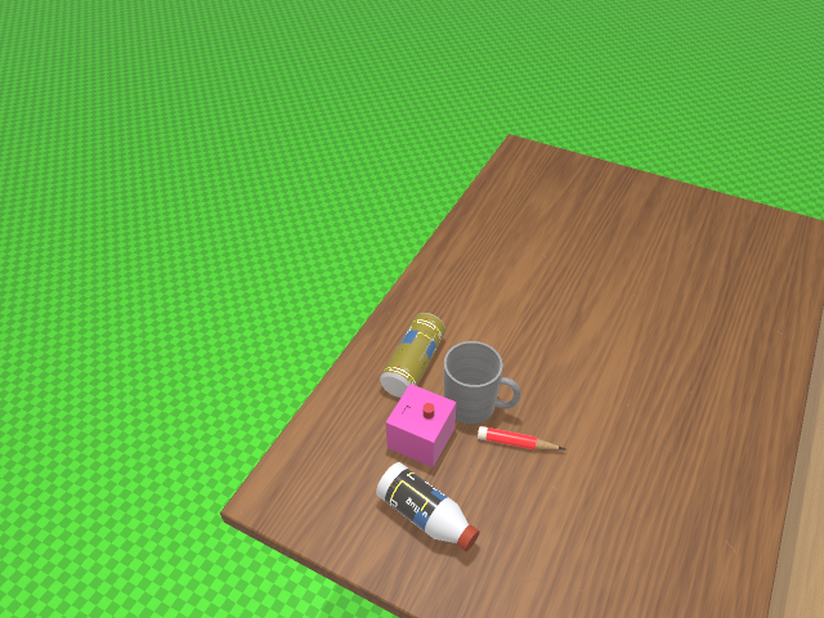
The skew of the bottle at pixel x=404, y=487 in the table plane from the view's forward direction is 50 degrees.
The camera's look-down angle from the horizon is 47 degrees.
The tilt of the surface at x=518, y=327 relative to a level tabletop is 0 degrees.
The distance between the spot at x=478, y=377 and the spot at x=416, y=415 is 14cm.
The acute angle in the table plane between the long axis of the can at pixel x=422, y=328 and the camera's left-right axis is 67 degrees.
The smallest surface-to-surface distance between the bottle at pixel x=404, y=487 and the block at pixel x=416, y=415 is 3cm.
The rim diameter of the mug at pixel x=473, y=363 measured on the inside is 7cm.
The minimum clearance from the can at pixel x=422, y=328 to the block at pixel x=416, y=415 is 1cm.
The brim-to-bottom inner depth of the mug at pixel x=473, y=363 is 9cm.
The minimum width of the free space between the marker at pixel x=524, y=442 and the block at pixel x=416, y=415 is 3cm.
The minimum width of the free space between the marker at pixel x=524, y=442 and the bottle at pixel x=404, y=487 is 11cm.
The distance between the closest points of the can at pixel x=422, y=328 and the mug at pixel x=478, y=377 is 4cm.
